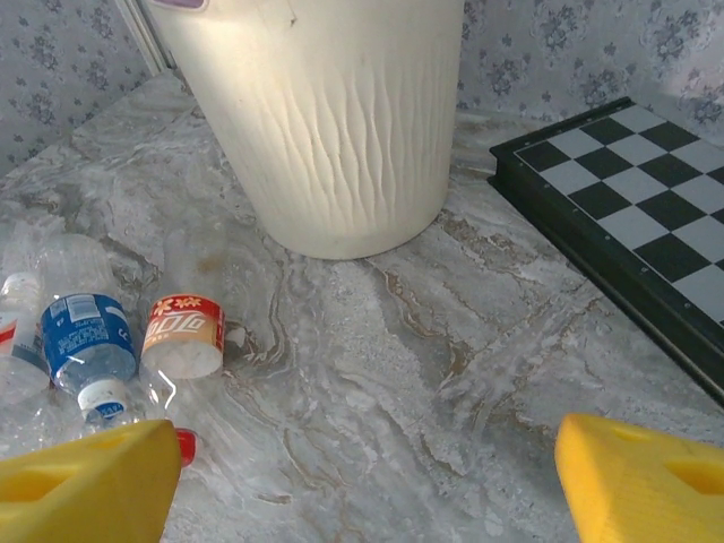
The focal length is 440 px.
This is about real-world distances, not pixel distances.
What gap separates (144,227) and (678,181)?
56.3 cm

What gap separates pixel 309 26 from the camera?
258mm

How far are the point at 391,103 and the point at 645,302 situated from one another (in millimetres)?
247

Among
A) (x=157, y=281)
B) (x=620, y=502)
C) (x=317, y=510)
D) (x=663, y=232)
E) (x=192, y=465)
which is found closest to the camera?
(x=620, y=502)

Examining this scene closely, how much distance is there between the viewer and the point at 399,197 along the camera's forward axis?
39.4 centimetres

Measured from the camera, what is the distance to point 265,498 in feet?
1.020

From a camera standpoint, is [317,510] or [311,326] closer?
[317,510]

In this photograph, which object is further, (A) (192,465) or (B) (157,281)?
(B) (157,281)

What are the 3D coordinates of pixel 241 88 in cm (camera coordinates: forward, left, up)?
(29.9, 8.3, 12.5)

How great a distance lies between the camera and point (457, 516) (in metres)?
0.287

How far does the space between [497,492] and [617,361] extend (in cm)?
14.1

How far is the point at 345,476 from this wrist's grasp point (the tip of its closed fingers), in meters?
0.246

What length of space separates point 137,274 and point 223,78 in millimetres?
269

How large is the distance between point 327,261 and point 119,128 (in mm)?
485

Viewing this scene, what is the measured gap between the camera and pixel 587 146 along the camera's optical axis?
44.6cm

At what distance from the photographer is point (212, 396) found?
36.8cm

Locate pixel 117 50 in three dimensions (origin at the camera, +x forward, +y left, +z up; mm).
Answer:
(793, 447, 402)

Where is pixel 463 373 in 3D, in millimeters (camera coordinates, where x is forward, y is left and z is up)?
(351, -79, -81)

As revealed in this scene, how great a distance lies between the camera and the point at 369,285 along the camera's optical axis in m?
0.422

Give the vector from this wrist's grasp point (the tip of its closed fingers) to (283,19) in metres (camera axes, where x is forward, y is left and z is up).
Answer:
(0.160, 0.047, 0.181)

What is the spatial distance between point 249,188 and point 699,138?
441 millimetres

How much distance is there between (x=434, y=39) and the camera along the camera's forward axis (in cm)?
30.0

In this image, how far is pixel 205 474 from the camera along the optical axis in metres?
0.327

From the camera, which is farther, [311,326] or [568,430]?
[311,326]

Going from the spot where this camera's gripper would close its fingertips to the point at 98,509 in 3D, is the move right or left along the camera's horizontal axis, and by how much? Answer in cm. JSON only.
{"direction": "left", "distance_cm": 4.2}

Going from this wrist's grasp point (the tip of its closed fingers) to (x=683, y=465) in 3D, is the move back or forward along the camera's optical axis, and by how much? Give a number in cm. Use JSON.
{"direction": "back", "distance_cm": 2.3}

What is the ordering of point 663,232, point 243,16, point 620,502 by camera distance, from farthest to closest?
point 663,232 > point 243,16 > point 620,502
